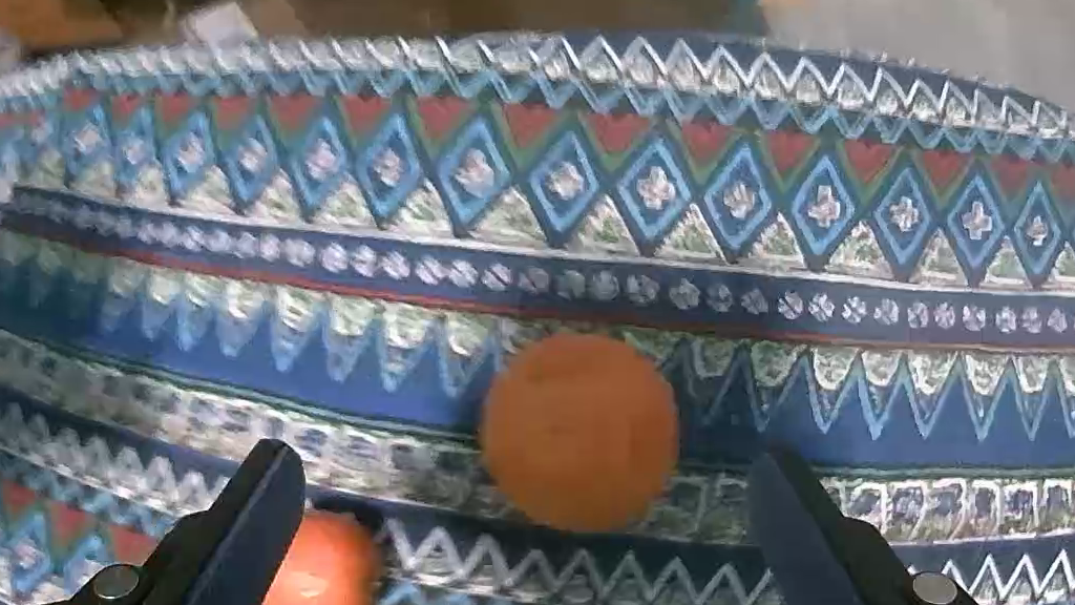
**I'd like to know the width of the larger orange located at (577, 420).**
6.2 centimetres

**Depth estimate for the larger orange located at (577, 420), please.**
19.0 centimetres

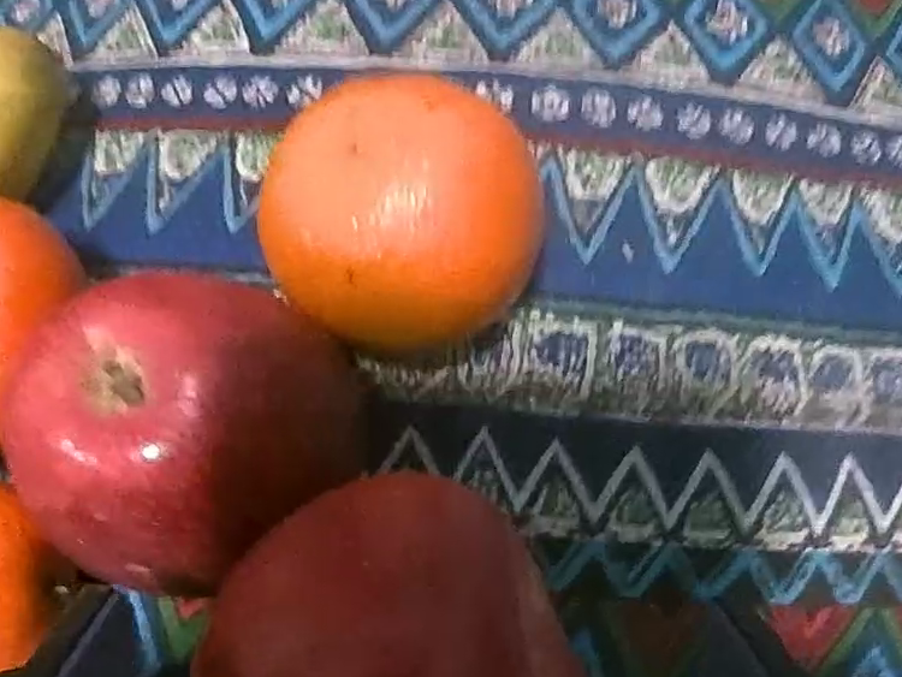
**I'd like to know the width of the orange located at (403, 211).**
6.2 centimetres

**Depth estimate for the orange located at (403, 211), please.**
14.2 centimetres

